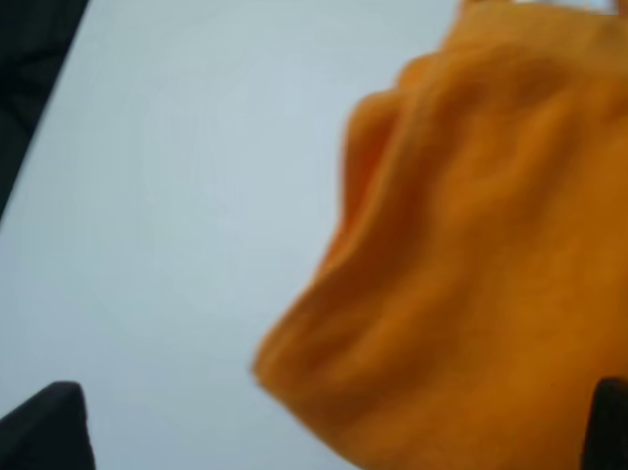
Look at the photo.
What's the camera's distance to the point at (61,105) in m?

0.549 meters

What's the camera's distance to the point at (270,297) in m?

0.367 meters

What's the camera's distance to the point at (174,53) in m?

0.446 meters

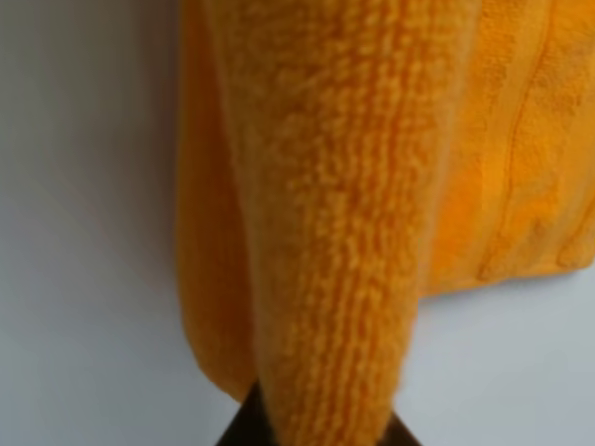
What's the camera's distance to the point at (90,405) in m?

0.195 meters

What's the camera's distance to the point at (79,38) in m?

0.148 meters

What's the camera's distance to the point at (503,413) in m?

0.329 meters

